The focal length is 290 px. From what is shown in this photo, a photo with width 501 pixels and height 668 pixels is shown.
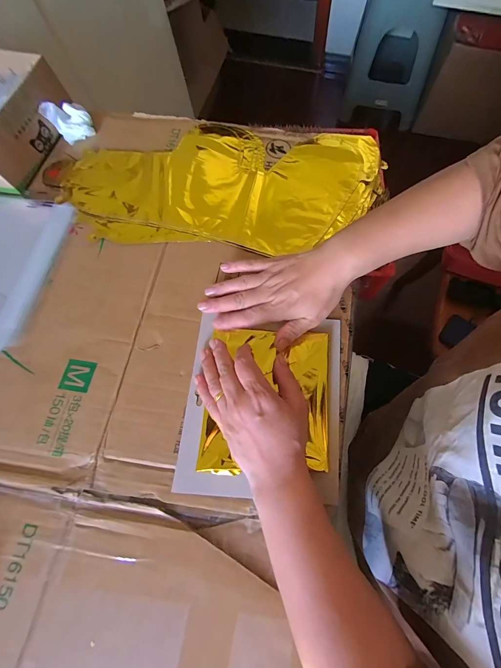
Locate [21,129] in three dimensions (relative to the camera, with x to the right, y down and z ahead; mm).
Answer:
(-303, -279, 414)

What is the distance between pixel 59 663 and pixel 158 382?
0.235 metres

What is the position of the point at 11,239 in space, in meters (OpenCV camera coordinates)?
(-0.311, -0.129, 0.417)

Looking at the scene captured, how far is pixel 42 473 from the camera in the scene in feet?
1.069

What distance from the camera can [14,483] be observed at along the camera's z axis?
0.327 m

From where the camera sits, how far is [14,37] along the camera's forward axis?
3.672 ft

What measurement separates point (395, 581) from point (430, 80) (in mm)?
1973

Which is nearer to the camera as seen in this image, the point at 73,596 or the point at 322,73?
the point at 73,596

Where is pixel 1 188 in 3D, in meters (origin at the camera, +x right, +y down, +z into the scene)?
(-0.338, -0.205, 0.433)

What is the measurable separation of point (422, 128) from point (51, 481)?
86.02 inches

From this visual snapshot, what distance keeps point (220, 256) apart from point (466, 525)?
349 millimetres

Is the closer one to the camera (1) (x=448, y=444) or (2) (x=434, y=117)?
(1) (x=448, y=444)

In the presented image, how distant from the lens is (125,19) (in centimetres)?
106.0

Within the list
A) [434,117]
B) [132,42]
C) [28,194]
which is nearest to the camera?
[28,194]

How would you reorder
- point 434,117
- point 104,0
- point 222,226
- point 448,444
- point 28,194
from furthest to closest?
point 434,117 → point 104,0 → point 28,194 → point 222,226 → point 448,444

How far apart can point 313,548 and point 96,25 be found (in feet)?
5.553

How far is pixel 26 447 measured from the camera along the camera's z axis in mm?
336

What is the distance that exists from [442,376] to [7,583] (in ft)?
1.544

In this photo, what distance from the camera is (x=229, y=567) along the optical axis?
0.282 metres

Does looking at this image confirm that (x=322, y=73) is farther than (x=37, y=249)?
Yes

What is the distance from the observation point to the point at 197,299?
1.174ft

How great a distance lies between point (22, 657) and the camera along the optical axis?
0.288 m

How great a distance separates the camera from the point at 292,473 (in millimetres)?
257
